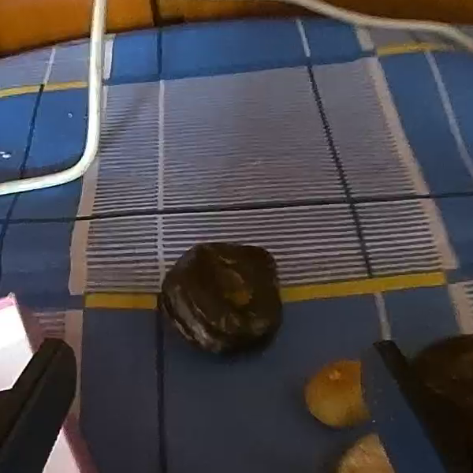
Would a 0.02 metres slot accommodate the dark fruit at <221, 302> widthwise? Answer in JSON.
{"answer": false}
